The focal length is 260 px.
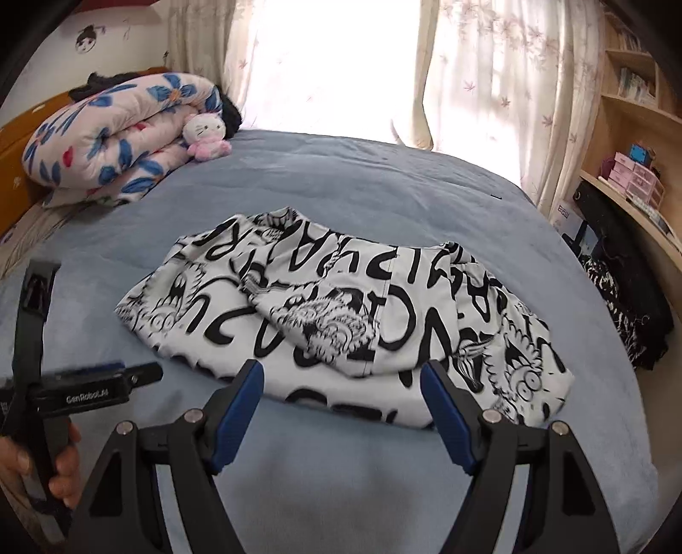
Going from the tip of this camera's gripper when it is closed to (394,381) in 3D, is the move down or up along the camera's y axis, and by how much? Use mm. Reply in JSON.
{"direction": "down", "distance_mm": 48}

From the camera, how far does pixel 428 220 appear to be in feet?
1.82

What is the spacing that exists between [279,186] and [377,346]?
51.6 cm

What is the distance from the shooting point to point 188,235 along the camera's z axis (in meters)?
0.43

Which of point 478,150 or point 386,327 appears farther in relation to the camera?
point 478,150

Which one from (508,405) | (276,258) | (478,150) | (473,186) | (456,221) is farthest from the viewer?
(478,150)

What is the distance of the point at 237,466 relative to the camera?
18.1 cm

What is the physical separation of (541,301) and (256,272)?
20.20 inches

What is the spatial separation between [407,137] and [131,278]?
1.21 m

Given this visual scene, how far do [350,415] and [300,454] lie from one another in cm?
6.2

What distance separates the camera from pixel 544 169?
0.89 metres

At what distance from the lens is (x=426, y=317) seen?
0.988 ft

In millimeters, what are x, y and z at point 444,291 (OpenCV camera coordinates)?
(139, -4, 334)

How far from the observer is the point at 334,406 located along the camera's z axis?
23.1cm

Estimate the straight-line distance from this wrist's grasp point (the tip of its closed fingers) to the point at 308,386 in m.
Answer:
0.12

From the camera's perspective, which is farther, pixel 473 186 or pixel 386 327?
pixel 473 186

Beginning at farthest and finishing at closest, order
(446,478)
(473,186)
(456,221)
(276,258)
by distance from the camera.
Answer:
(473,186), (456,221), (276,258), (446,478)

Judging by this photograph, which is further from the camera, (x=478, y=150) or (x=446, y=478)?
(x=478, y=150)

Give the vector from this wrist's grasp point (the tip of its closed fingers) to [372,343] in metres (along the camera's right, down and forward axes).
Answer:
(0.029, 0.013, 0.129)

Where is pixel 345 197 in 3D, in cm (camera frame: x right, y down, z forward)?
(0.8, -22.7, 58.1)

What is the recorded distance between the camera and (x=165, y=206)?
0.52m

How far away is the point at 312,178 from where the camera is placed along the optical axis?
25.51 inches

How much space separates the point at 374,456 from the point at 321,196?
0.54 m

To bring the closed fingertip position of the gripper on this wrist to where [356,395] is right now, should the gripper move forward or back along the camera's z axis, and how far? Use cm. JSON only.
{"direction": "forward", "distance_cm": 10.4}

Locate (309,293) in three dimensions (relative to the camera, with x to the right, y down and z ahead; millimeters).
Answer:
(-40, -2, 316)

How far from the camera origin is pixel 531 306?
0.39 m

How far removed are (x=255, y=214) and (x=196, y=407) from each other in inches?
15.99
